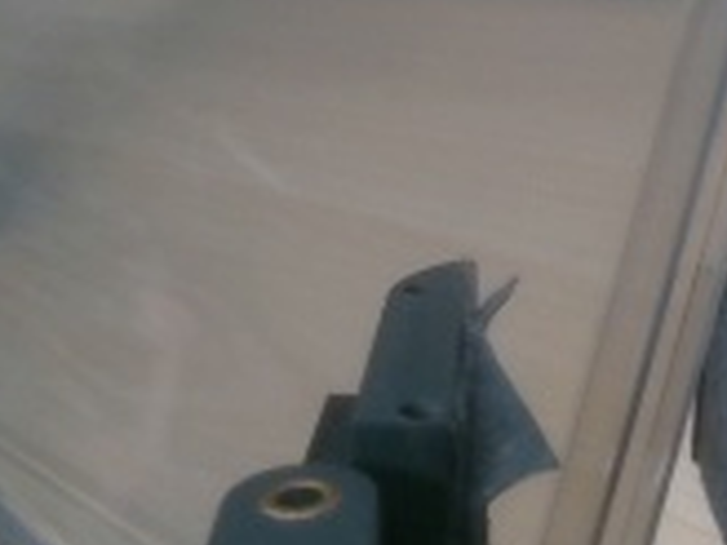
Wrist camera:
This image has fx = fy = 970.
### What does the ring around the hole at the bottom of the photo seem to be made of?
It seems to be made of brass-coloured metal.

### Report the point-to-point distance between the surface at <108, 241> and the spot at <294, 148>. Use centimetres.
It comes to 6.1 cm.

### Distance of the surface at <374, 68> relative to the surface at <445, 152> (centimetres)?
Close to 4.6 cm.

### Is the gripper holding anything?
No object can be seen in the gripper.

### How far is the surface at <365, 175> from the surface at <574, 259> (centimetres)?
About 6.9 cm, straight-line.

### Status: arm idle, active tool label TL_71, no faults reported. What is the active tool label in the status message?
TL_71

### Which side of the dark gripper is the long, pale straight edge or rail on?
The right side

